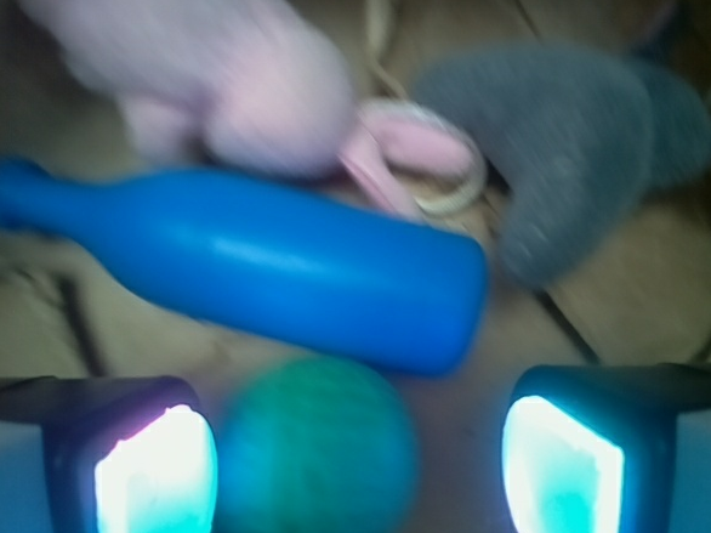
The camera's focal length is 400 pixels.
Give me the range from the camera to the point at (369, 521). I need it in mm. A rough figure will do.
62 mm
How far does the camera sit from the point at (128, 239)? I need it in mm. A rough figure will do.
77 mm
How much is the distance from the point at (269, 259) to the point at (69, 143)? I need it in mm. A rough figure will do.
71 mm
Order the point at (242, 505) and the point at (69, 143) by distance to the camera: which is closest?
the point at (242, 505)
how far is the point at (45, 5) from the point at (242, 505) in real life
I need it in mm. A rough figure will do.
97 mm
